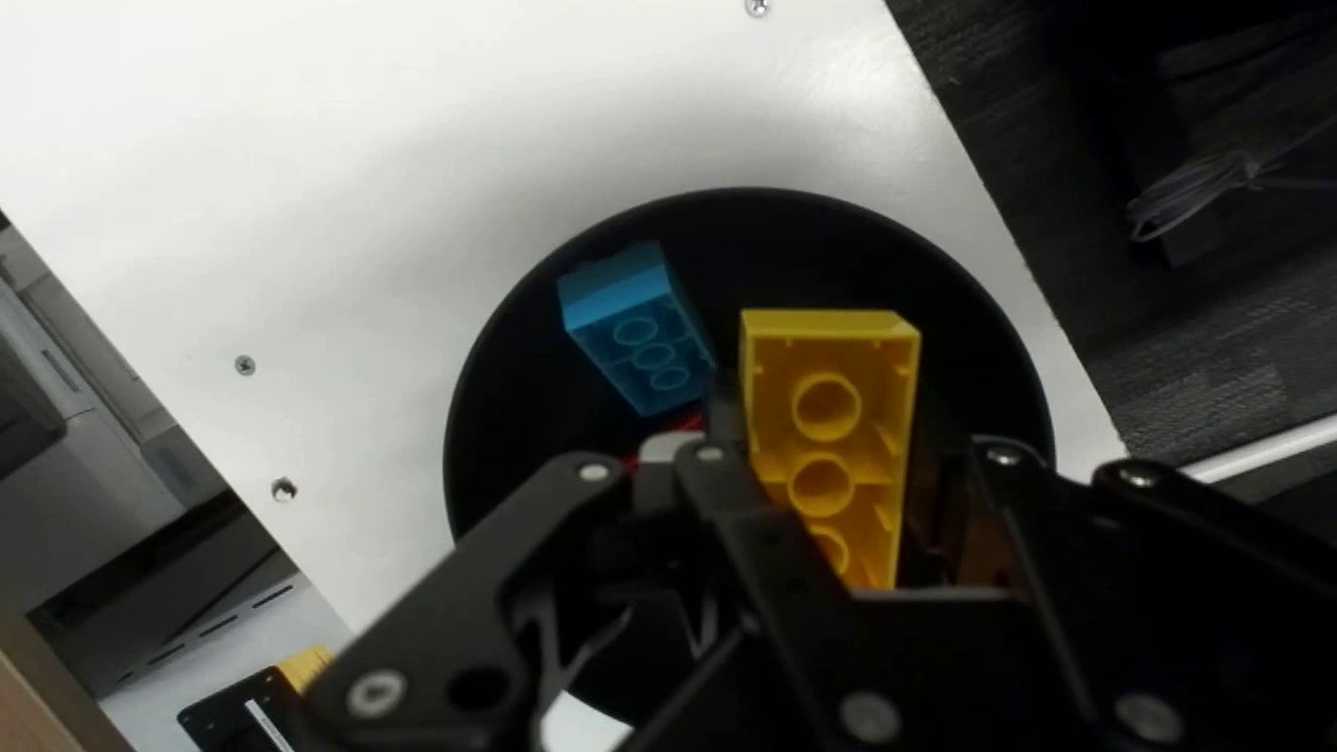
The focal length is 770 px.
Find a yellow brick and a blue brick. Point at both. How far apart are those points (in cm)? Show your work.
Yellow brick: pixel (824, 444), depth ≈ 15.7 cm
Blue brick: pixel (635, 329), depth ≈ 22.5 cm
Offset across the image ≈ 5.0 cm
Depth offset = 22.5 − 15.7 = 6.8 cm
Straight-line distance = √(offset across the image² + depth offset²) = √(5.0² + 6.8²) = 8.4 cm
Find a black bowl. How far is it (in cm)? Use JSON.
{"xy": [836, 247], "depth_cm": 21.4}
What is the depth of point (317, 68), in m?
0.26
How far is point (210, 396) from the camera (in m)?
0.29
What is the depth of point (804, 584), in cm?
8.8
